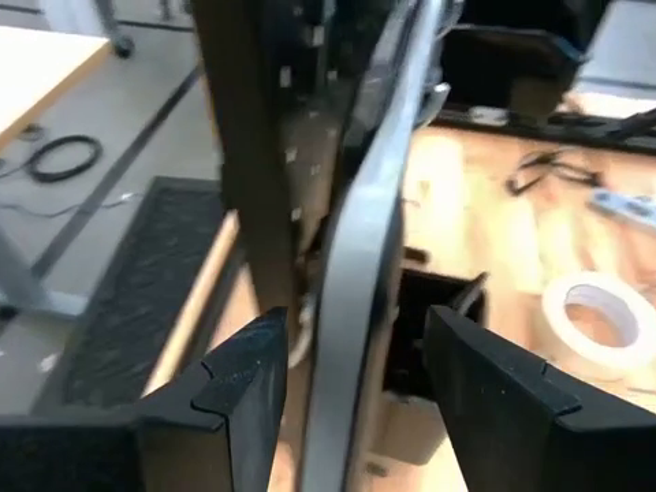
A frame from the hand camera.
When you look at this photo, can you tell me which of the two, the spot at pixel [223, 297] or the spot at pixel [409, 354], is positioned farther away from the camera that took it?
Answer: the spot at pixel [223, 297]
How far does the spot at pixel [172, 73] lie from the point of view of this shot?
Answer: 2.54 metres
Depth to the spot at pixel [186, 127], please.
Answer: 2.19 metres
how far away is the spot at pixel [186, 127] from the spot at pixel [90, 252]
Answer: 0.85 metres
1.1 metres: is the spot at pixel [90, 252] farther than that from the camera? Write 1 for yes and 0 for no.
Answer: 1
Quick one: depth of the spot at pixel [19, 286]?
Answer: 1.33 metres
